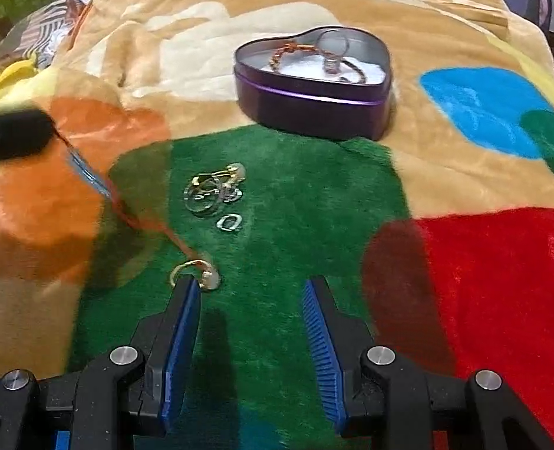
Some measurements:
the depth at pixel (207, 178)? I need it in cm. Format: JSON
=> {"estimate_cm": 19.0}
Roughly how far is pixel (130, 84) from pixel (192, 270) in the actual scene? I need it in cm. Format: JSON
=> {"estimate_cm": 19.0}
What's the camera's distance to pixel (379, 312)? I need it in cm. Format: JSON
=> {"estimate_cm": 13.8}
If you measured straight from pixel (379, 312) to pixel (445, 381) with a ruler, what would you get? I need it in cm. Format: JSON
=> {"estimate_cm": 6.2}
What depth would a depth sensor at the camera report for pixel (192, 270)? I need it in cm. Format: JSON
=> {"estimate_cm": 15.3}
